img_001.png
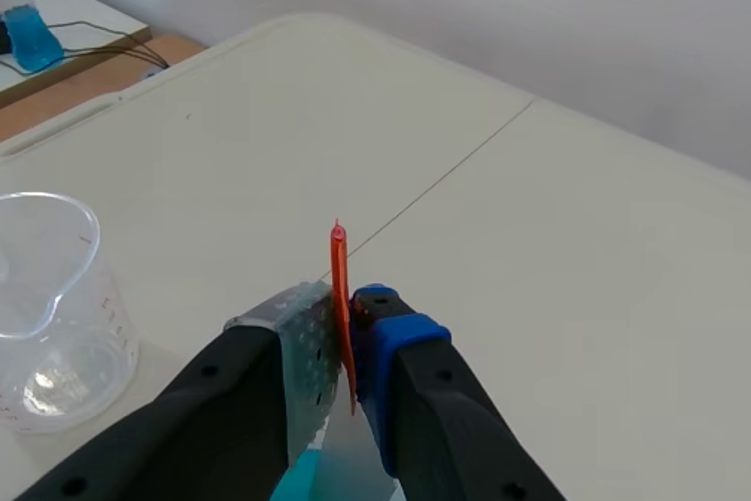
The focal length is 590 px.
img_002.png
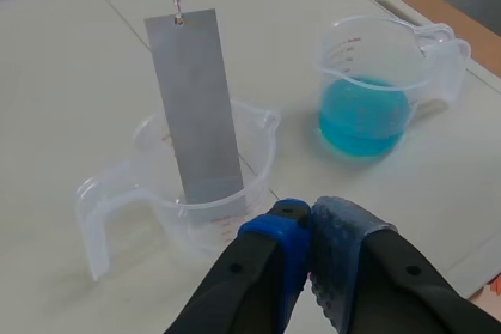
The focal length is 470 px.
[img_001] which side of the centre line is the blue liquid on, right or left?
left

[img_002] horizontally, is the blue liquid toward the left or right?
right

